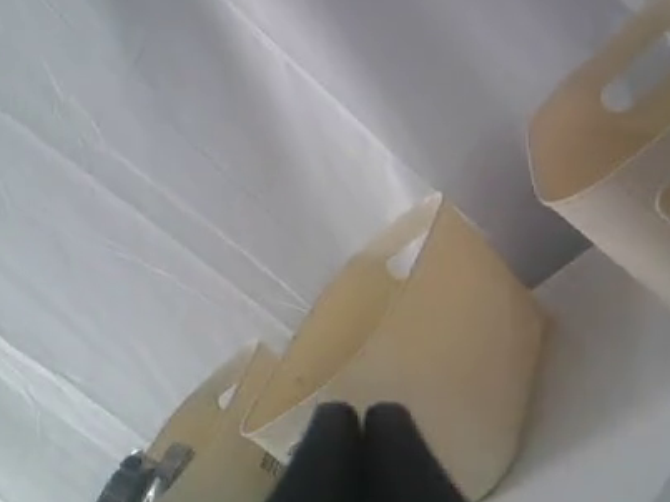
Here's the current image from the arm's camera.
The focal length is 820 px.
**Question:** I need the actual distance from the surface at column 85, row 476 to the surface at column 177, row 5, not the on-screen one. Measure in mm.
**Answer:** 649

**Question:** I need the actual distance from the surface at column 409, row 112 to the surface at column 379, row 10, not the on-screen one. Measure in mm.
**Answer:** 99

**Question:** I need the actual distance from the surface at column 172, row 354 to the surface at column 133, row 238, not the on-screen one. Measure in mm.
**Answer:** 159

